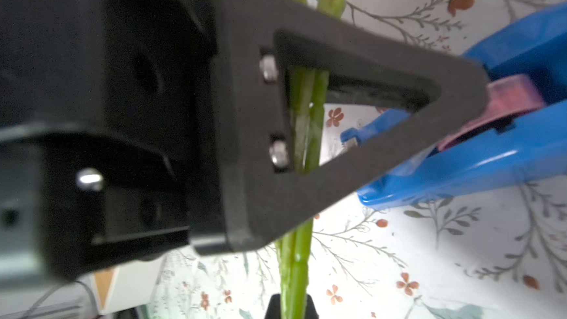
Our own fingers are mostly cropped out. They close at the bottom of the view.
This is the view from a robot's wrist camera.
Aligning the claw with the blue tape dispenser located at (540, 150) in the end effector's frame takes 9 cm right and 6 cm up.
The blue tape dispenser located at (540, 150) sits 8 cm from the camera.
